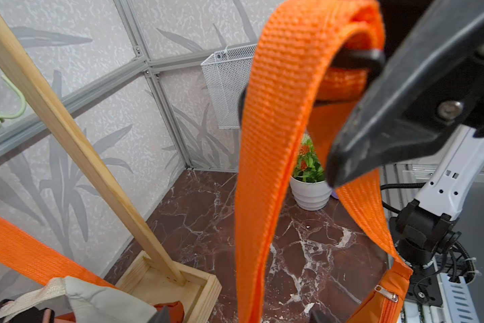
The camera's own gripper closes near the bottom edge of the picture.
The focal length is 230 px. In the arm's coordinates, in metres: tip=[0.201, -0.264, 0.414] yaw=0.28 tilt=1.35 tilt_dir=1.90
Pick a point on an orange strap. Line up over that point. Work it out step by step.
Orange strap: pixel (313, 26)
Spot straight below the gripper: (239, 321)
Gap right in the image ~ 0.037 m
Gap up in the image ~ 0.019 m
Image right, in the arm's axes = (cos(yaw), sin(yaw)) = (cos(0.28), sin(0.28)) = (0.961, 0.276)
Image up, in the arm's axes = (-sin(yaw), cos(yaw)) = (-0.276, 0.961)
Move = gap right * image right + gap up * image up = 0.037 * (0.961, 0.276) + 0.019 * (-0.276, 0.961) = (0.030, 0.028) m
Target = tip + move = (0.201, -0.264) + (0.030, 0.028) = (0.231, -0.236) m
Length of the move = sqrt(0.030**2 + 0.028**2) = 0.041 m
Lined up before the move (within 0.02 m)? 0.041 >= 0.02, so no
